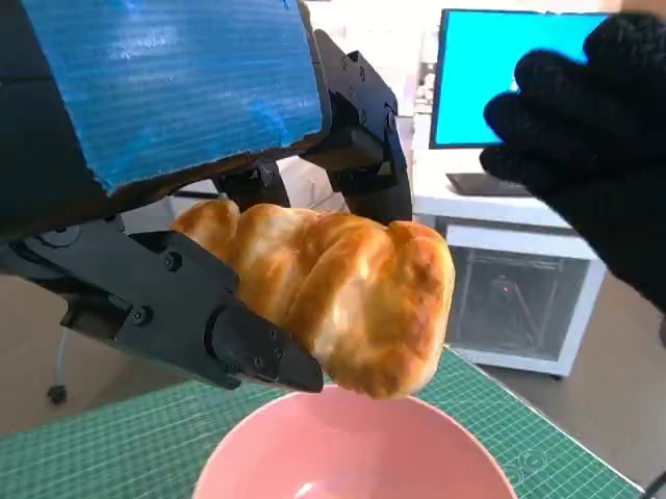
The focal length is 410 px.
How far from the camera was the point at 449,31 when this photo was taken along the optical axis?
90.6 centimetres

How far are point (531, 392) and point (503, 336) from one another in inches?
7.82

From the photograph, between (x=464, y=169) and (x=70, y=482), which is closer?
(x=70, y=482)

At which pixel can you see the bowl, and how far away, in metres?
[342, 458], 0.336 metres

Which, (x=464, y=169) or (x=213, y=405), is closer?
(x=213, y=405)

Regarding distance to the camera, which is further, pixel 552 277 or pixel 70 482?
pixel 552 277

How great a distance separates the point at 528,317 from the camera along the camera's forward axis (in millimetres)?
1197

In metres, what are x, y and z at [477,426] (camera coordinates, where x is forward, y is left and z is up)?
(0.423, -0.152, -0.182)

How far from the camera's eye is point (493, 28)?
36.11 inches

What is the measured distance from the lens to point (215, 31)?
2.41 inches

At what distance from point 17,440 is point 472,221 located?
0.97 m

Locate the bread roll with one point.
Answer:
(334, 292)

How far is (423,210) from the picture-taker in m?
1.04

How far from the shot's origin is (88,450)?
0.38 meters

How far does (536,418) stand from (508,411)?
0.03 metres

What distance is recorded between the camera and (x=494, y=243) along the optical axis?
1.04 meters

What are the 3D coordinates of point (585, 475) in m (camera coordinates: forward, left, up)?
(0.373, -0.234, -0.206)

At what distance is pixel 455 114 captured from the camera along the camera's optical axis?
1.00m

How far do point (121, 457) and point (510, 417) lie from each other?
39.1 centimetres
